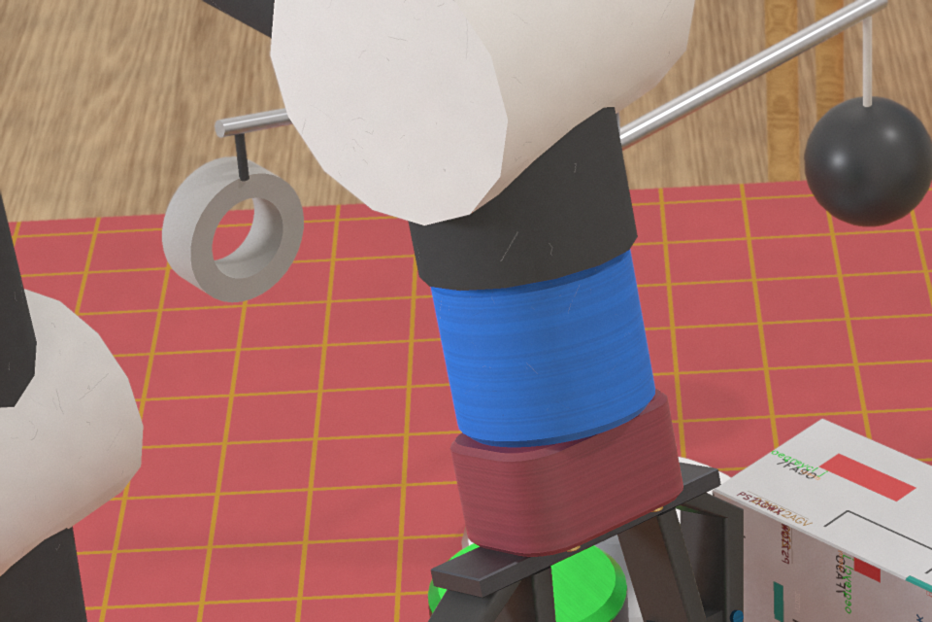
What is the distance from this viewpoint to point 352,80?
2.938 feet

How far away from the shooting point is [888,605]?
1.230m

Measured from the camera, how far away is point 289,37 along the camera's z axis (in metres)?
0.904

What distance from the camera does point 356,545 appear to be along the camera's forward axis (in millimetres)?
1401

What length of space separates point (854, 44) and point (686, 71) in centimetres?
18.9

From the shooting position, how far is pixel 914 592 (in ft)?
3.991

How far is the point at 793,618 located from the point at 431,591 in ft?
0.568

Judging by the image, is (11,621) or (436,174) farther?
(11,621)

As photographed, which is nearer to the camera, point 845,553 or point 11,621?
point 11,621

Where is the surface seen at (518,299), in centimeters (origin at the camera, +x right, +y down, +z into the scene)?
(1.5, -0.3, 90.9)

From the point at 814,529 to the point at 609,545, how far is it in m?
0.137

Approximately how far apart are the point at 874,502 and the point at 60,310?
1.126 feet

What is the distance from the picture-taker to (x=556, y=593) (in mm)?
1170

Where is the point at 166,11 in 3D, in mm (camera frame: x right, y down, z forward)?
(-343, -343, 3641)

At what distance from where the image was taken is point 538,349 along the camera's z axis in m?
0.913

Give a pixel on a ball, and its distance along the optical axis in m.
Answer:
(869,161), 1.357 m

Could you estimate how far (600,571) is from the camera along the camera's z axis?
3.873 feet

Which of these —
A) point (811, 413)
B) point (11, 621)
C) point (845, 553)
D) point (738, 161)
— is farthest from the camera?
point (738, 161)
